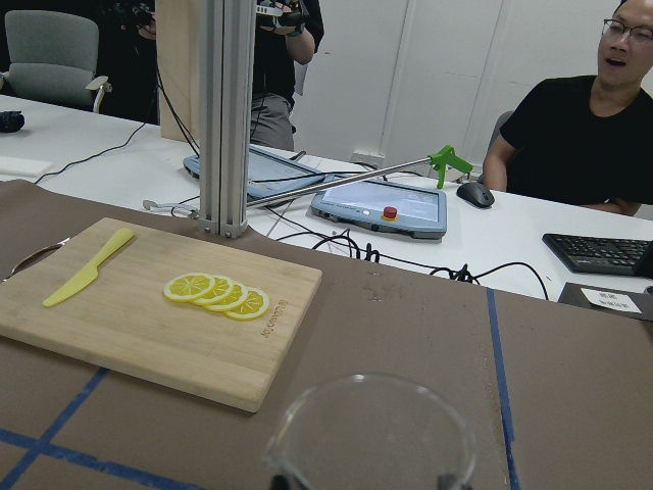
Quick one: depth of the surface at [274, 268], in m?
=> 0.622 meters.
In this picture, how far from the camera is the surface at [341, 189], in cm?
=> 111.2 centimeters.
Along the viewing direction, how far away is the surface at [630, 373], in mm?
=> 559 millimeters.
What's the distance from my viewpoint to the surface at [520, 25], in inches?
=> 85.6 inches.
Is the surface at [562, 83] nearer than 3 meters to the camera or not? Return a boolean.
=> True
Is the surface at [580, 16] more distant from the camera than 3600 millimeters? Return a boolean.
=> False
